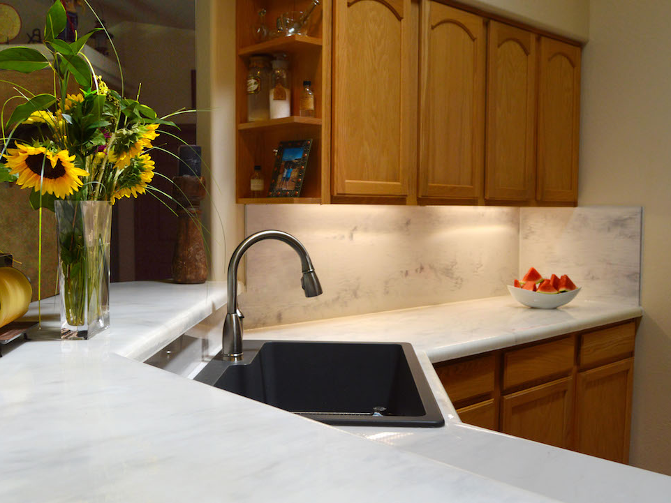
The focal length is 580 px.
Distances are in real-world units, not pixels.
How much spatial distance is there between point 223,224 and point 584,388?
1.74 meters

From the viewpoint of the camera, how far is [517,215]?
3.32 metres

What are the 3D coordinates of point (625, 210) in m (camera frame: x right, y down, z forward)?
(1.43, -0.20, 2.94)

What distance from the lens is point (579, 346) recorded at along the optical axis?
254 centimetres

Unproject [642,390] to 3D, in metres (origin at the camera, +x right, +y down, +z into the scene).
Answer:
(1.49, 0.68, 2.91)

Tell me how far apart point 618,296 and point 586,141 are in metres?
0.82

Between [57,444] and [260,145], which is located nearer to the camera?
[57,444]

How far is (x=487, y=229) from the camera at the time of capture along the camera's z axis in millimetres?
3134

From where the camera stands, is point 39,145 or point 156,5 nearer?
point 39,145

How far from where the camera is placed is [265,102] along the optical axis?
204cm

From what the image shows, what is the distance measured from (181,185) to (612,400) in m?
2.22

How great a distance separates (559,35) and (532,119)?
0.48 metres

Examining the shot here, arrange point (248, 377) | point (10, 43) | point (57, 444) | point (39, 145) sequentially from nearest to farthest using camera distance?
point (57, 444) → point (39, 145) → point (10, 43) → point (248, 377)

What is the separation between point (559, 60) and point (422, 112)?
111 centimetres

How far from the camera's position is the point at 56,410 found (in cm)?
62

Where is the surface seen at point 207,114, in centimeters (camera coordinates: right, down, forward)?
(-44, -47, 200)

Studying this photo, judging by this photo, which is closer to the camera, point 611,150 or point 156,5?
point 156,5

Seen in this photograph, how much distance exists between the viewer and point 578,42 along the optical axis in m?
3.06

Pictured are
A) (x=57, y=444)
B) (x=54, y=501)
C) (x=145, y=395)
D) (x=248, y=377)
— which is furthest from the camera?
(x=248, y=377)

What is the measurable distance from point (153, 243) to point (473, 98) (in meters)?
1.49

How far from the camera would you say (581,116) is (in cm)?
312

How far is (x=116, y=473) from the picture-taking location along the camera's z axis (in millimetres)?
450

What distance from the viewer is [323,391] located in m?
1.72
